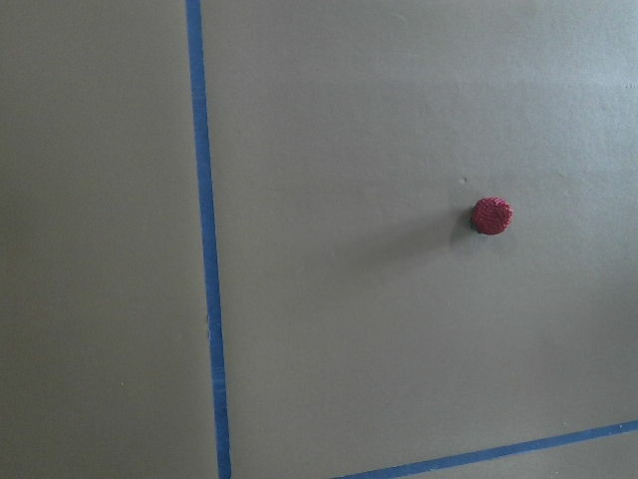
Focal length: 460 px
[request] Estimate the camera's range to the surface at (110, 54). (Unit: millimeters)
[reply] It's roughly 310 mm from the lens.
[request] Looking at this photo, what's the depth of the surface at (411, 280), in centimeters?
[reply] It's roughly 37.0 cm from the lens.
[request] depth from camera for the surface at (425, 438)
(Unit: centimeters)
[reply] It's about 38.1 cm away.
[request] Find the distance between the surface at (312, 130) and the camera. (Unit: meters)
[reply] Close to 0.345 m.
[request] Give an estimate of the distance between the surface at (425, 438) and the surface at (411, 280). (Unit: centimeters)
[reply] They're about 13.1 cm apart.
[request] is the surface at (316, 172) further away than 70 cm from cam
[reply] No
